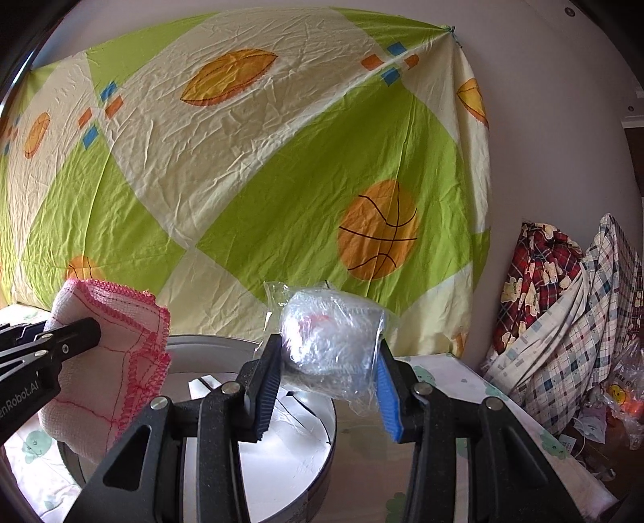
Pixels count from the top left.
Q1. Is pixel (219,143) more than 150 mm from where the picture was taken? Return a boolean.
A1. true

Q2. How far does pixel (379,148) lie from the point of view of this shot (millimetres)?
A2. 358 mm

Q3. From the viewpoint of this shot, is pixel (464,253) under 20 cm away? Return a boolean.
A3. false

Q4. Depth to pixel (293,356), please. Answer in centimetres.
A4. 10.6 cm

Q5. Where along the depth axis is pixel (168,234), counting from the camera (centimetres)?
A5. 32.0 cm

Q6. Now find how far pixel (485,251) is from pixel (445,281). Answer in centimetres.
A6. 10.7 cm

